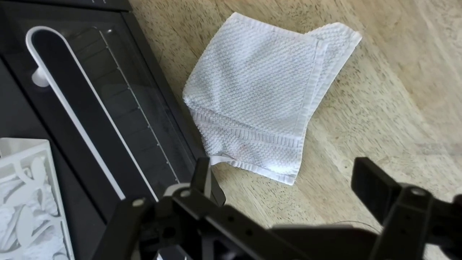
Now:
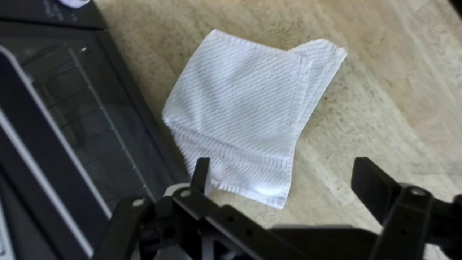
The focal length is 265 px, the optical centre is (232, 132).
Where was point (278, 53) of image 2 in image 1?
[295, 36]
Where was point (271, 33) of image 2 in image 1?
[289, 16]
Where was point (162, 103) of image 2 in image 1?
[182, 84]
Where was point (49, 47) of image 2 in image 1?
[81, 29]
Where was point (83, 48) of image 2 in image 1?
[109, 30]
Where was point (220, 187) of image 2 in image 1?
[234, 164]
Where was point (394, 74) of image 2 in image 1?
[406, 58]
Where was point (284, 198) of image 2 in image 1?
[294, 175]
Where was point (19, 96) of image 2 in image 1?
[73, 77]
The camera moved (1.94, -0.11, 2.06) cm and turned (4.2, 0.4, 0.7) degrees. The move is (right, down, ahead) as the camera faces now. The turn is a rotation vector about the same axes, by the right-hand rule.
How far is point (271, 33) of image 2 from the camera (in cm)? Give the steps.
In image 1: (289, 16)
Lens distortion: small
Without the rotation = (289, 16) rotated by (-4.2, -0.4, -0.7) degrees = (284, 38)
Shift in x = 284 - 271 = 13 px
Pixels from centre = 284 - 232 = 52 px
Depth = (focal length * move right - pixels from centre * move ahead) / shift = (265 * 1.94 - 52 * 2.06) / 13 = (514.1 - 107.12) / 13 = 406.98 / 13 = 31.3 cm
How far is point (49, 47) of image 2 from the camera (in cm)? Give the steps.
In image 1: (81, 29)
Lens distortion: small
Without the rotation = (81, 29) rotated by (-4.2, -0.4, -0.7) degrees = (81, 52)
Shift in x = 81 - 49 = 32 px
Pixels from centre = 81 - 232 = -151 px
Depth = (focal length * move right - pixels from centre * move ahead) / shift = (265 * 1.94 - (-151) * 2.06) / 32 = (514.1 - (-311.06)) / 32 = 825.16 / 32 = 25.8 cm
